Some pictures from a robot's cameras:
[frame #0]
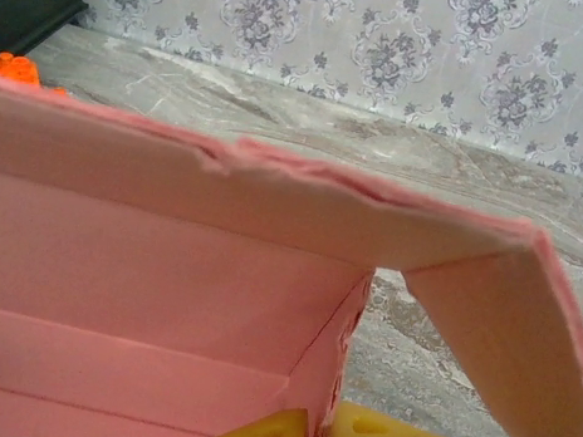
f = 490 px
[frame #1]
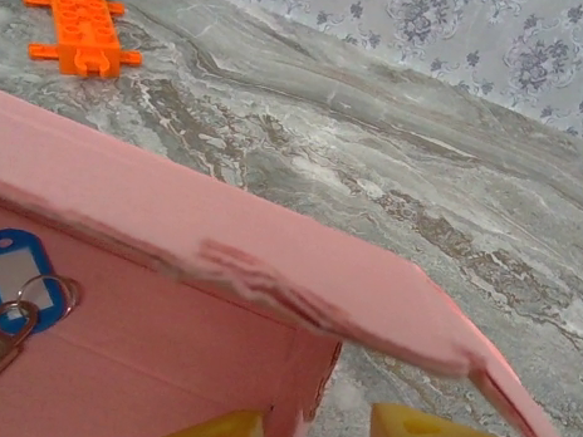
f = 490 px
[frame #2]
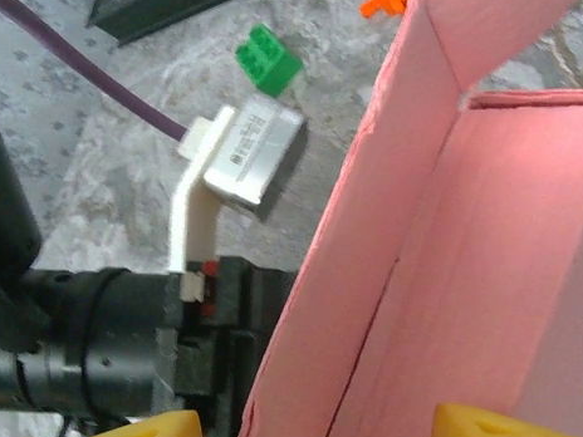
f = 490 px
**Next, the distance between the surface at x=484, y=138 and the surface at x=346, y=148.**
7.3 inches.

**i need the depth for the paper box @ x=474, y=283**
3.9 inches.

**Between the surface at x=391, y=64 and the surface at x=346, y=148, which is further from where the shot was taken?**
The surface at x=346, y=148.

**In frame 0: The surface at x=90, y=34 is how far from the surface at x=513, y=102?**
14.0 inches.

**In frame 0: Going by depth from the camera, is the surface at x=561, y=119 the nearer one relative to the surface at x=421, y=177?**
No.

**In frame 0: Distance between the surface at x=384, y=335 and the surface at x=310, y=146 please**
6.4 inches.

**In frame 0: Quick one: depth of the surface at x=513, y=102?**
16.5 inches.

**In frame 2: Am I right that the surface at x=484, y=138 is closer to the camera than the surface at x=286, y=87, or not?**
Yes.

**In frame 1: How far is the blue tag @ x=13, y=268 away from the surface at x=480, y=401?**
7.7 inches.

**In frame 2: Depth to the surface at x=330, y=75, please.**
12.6 inches.

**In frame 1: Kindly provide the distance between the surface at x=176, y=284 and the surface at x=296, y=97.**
7.2 inches.

